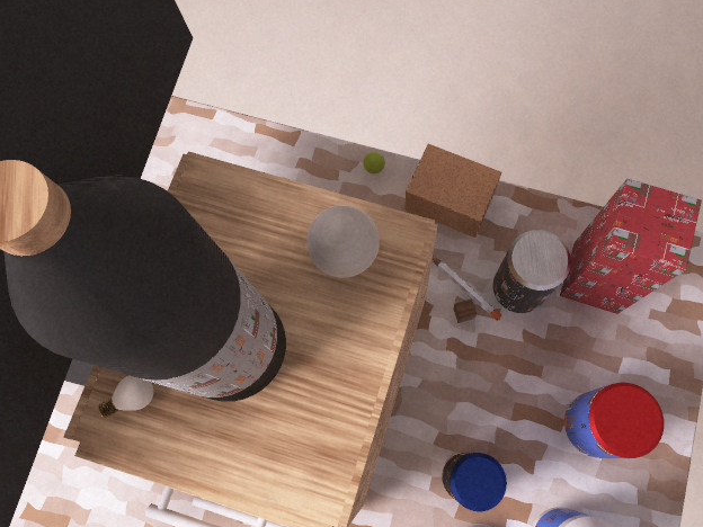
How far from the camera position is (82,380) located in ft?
2.58

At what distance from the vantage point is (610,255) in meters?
0.61

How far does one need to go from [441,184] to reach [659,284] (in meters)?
0.27

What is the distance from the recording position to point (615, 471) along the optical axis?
72.3 centimetres

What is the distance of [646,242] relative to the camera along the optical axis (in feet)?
1.94

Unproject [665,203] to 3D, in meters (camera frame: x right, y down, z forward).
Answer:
(0.294, -0.057, 0.601)

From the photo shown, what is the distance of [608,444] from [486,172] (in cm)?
33.1

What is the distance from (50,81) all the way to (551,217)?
1.863 feet

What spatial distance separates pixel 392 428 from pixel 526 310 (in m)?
0.21

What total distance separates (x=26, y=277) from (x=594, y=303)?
65.3cm

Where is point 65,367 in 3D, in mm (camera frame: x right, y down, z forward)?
(-278, 102, 657)

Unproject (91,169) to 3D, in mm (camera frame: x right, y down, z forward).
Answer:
(-238, -87, 622)

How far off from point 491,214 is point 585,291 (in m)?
0.15

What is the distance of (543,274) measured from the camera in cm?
66.9

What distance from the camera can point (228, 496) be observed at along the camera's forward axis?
1.656ft

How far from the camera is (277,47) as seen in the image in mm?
1965

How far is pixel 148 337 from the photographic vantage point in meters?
0.29

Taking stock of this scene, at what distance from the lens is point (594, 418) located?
63.7 cm
